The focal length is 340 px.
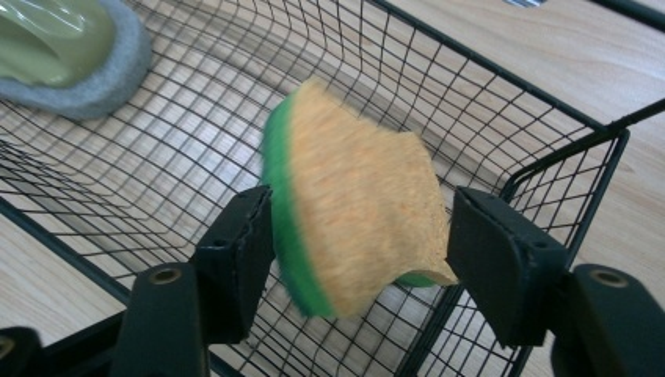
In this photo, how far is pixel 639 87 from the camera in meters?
0.22

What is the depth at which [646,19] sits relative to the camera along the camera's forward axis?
0.09 meters

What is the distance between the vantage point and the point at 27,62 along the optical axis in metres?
0.19

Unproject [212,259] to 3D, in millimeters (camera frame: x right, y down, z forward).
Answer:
(-24, 14, 67)

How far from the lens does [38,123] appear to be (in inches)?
8.15

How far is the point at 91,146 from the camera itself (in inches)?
8.00

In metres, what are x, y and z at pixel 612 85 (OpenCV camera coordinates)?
(0.179, -0.065, 0.216)

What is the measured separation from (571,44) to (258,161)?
218 millimetres

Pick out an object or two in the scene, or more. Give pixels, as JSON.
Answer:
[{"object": "yellow-green sponge", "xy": [353, 208]}]

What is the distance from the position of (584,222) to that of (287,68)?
176 millimetres

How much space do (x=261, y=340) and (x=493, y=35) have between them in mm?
235

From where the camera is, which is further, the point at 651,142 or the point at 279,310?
the point at 651,142

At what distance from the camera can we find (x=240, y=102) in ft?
0.69

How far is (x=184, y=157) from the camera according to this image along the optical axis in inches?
7.95

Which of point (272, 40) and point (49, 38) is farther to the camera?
point (272, 40)

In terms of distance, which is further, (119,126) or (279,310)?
(119,126)

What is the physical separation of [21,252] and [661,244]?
35.7 cm

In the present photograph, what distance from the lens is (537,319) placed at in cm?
6.8
